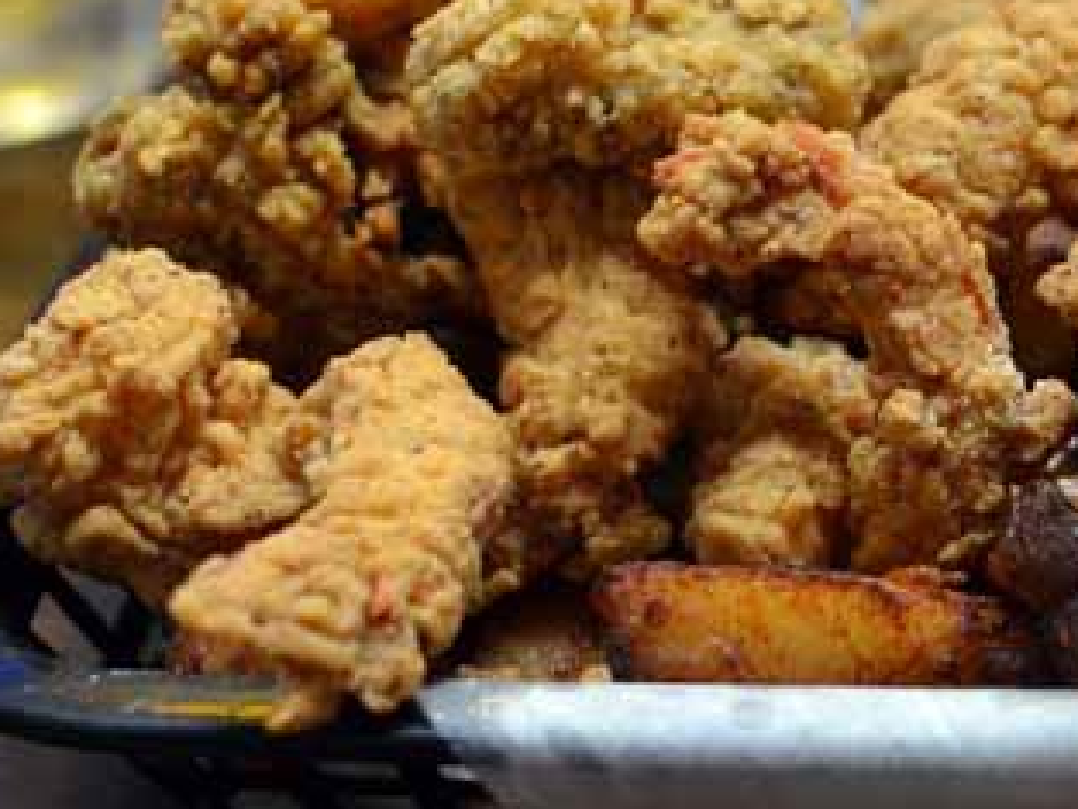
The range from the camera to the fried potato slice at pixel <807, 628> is 47.9 cm.
